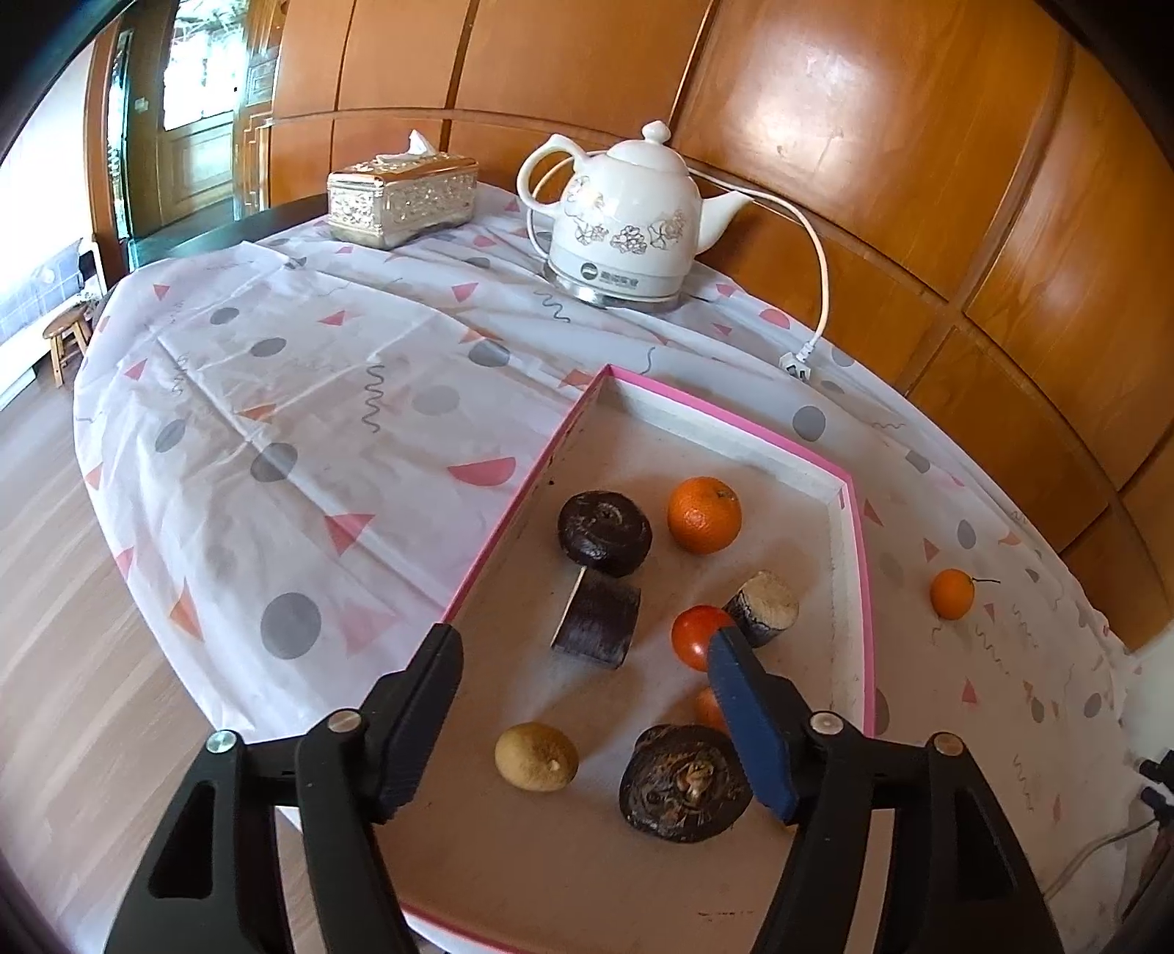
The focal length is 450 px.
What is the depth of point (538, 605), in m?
0.199
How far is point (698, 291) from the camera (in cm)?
48.4
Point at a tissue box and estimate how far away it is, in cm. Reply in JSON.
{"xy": [385, 200], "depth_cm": 38.4}
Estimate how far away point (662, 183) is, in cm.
33.6
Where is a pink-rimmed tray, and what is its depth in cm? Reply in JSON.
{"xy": [491, 866], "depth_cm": 12.4}
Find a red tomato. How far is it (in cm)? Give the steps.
Position in the image: (695, 627)
Endpoints: (681, 660), (713, 606)
Apparent size = √((713 - 681)² + (660 - 606)²) = 63 px
True size ≈ 2.7 cm
Distance = focal length × true size / apparent size = 450 × 2.7 / 63 = 19.3 cm
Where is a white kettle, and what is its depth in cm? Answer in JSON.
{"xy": [633, 220], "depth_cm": 35.1}
